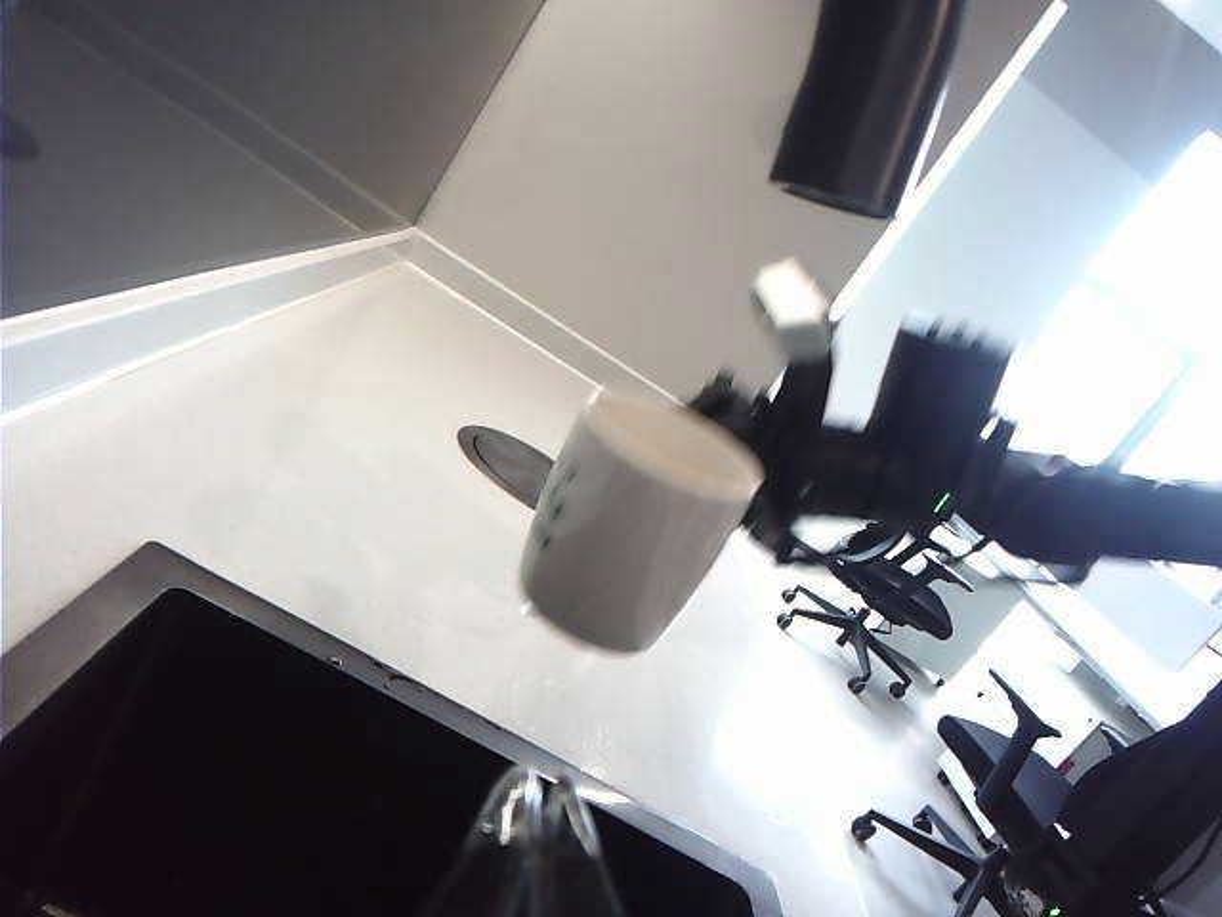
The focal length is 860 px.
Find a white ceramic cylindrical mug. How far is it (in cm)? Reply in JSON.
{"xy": [652, 486], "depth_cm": 35.6}
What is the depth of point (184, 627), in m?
0.428
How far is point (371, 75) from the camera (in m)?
0.795
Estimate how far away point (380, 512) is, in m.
0.634
